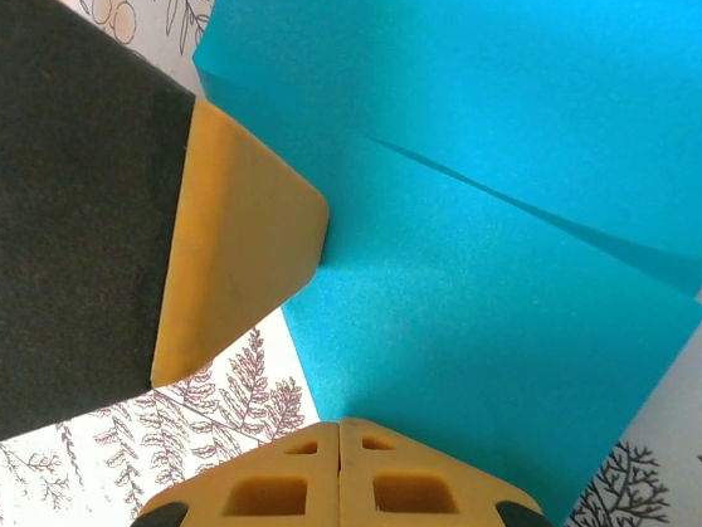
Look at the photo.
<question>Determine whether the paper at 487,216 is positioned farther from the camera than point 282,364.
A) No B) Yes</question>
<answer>A</answer>
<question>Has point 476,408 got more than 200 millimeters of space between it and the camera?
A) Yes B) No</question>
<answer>B</answer>
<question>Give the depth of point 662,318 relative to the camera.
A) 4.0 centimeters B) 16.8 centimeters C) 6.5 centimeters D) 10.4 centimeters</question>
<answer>C</answer>
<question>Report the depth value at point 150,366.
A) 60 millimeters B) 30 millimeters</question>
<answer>A</answer>
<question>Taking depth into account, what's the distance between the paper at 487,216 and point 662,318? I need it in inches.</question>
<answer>1.0 inches.</answer>
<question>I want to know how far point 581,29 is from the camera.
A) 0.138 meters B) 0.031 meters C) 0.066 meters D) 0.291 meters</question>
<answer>C</answer>
